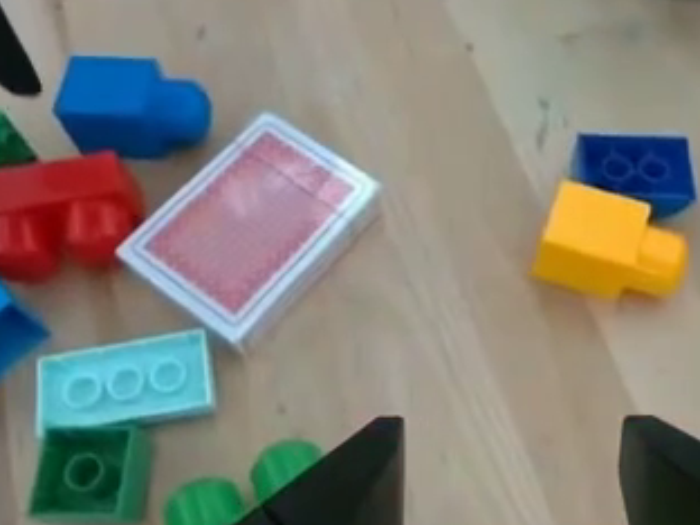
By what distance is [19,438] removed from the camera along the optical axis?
288mm

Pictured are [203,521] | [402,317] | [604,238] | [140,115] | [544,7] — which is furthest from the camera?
[544,7]

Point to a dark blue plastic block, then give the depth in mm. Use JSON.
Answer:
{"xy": [638, 164], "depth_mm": 300}

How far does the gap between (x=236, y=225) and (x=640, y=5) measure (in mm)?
239

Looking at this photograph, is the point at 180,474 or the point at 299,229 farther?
the point at 299,229

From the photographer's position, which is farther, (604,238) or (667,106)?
(667,106)

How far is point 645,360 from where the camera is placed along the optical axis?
278 millimetres

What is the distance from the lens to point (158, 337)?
289mm

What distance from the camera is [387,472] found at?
0.09 m

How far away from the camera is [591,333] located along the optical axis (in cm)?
28.6

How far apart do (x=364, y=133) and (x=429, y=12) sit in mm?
83

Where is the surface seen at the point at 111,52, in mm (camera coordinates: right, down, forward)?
(-115, -102, 382)

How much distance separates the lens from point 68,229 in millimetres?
305

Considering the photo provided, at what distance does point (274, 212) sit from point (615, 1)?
0.707 feet

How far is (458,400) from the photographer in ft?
0.91

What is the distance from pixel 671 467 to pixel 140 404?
23.1 centimetres

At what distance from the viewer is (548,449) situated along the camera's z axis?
10.43 inches

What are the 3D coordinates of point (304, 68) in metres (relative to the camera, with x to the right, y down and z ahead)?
(-0.021, -0.094, 0.368)

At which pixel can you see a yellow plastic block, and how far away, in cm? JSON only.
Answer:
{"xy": [611, 241], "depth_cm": 27.1}
